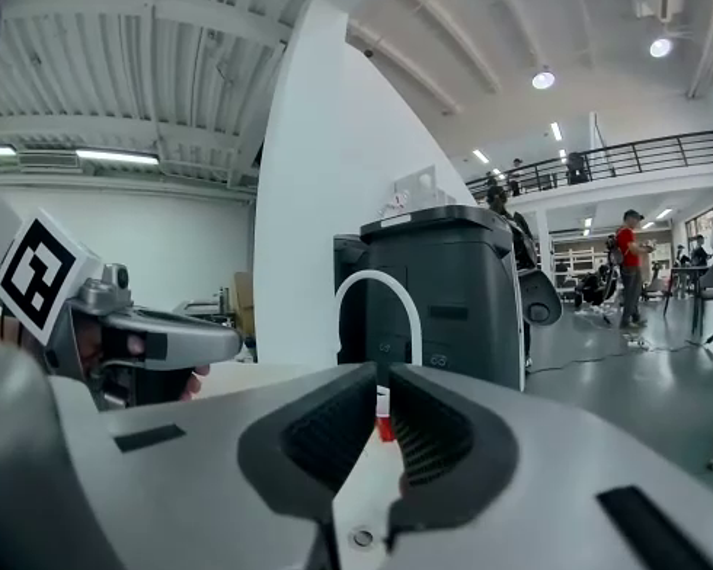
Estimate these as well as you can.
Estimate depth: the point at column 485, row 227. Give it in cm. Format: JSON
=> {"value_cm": 57.3}
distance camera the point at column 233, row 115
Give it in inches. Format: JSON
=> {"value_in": 75.7}
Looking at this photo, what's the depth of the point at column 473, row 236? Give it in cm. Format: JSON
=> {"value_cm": 58.0}
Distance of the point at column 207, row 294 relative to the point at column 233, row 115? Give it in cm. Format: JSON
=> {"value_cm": 275.9}
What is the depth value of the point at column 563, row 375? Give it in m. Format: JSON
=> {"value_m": 1.253}
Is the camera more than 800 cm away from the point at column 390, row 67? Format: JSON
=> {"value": false}
